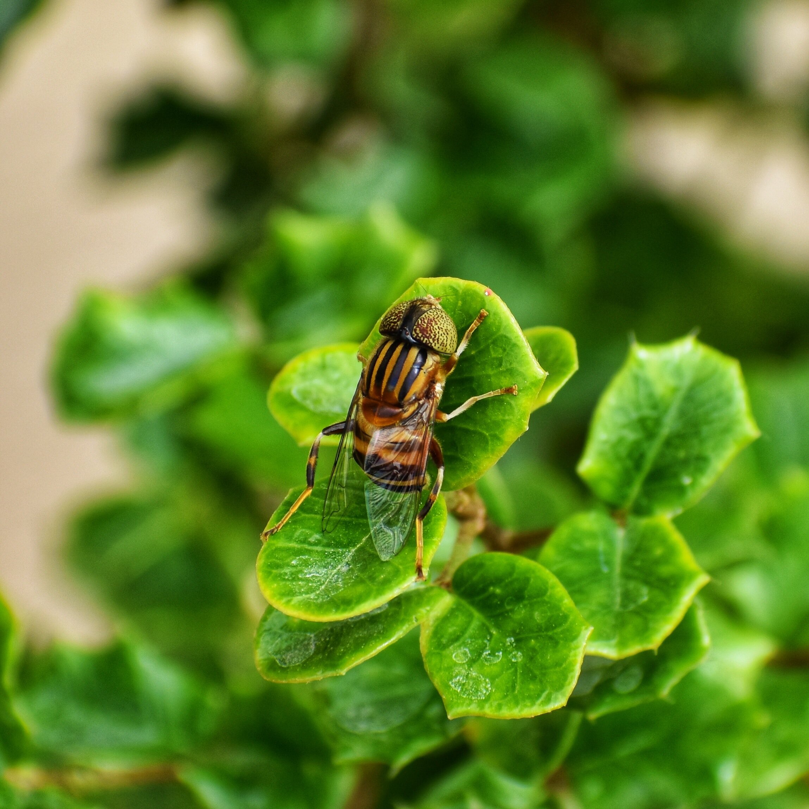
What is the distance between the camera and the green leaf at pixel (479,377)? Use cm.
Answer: 7.4cm
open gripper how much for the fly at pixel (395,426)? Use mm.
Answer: 5mm
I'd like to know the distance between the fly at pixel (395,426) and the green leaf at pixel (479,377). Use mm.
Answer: 8mm
